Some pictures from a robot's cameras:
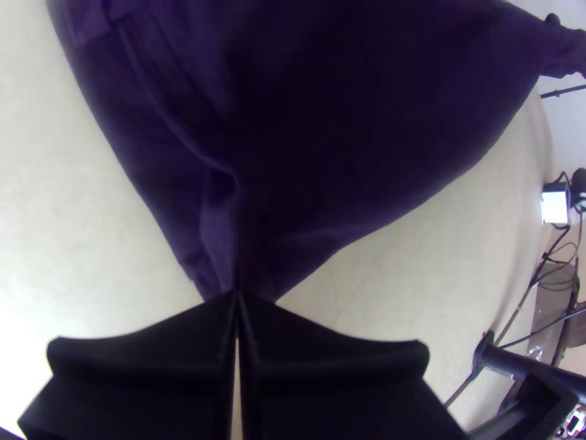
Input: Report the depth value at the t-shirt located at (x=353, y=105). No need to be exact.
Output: That's 178 millimetres.
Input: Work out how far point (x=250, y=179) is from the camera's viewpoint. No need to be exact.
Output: It's about 144 millimetres away.
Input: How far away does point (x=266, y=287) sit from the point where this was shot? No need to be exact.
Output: 145 millimetres from the camera.
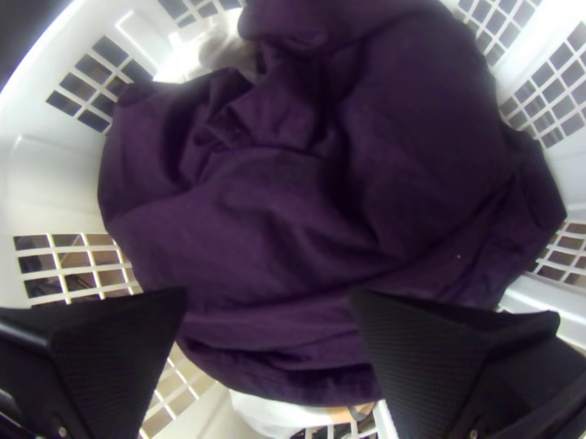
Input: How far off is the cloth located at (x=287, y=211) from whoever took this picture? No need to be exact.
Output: The cloth located at (x=287, y=211) sits about 163 millimetres away.
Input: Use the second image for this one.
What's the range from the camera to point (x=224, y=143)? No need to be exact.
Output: Its depth is about 180 millimetres.
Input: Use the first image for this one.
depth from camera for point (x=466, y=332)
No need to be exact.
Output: 238 millimetres or so.
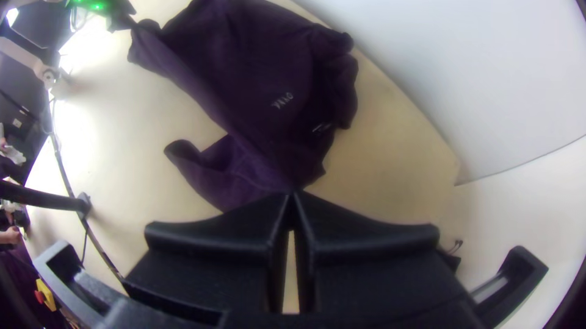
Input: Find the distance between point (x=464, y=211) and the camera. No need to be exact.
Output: The depth is 748 millimetres.
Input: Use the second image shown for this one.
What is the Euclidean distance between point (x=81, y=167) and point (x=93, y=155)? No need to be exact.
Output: Approximately 18 millimetres.
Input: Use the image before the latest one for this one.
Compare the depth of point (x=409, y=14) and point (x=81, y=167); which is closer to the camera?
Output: Point (x=409, y=14) is closer to the camera.
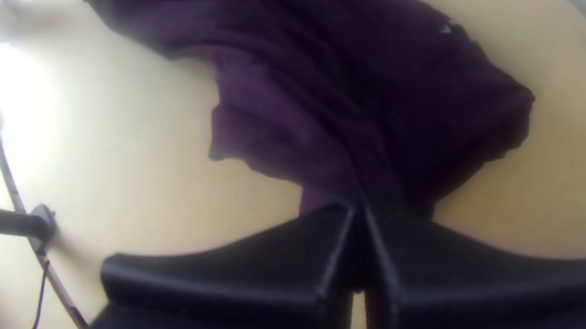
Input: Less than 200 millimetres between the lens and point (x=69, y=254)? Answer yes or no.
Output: No.
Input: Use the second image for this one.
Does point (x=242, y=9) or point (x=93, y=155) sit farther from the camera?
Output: I think point (x=93, y=155).
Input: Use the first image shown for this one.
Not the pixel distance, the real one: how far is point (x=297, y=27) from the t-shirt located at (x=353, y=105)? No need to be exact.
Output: About 66 millimetres, straight-line.
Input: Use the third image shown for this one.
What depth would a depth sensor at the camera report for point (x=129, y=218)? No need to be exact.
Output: It's about 274 millimetres away.
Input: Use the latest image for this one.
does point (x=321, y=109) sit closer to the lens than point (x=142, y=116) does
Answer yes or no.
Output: Yes.
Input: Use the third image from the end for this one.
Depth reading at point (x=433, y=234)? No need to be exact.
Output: 161 millimetres from the camera.
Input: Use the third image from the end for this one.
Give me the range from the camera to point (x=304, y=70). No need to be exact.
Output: Estimated at 182 millimetres.
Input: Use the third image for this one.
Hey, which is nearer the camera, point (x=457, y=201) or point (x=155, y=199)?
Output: Point (x=155, y=199).
